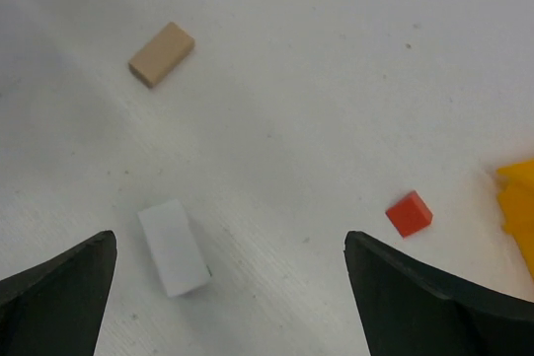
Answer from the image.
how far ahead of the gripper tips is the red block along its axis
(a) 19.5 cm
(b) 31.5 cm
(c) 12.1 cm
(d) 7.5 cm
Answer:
c
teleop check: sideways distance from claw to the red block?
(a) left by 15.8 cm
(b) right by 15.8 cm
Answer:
b
